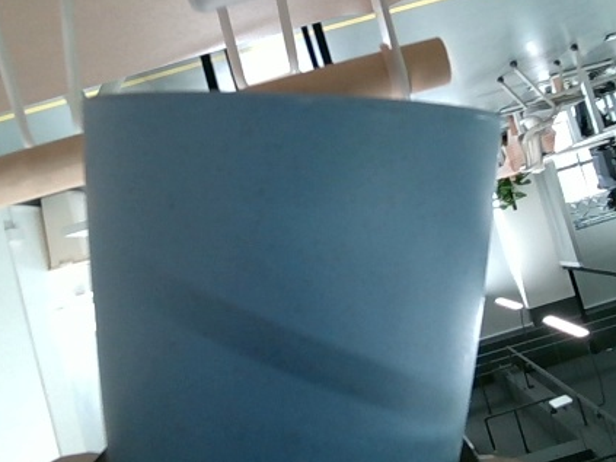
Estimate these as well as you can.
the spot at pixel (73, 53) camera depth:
44.1 cm
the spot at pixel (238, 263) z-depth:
8.5 cm
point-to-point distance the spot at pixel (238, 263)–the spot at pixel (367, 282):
2.0 cm
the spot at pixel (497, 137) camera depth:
9.5 cm
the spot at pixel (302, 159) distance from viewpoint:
8.1 cm
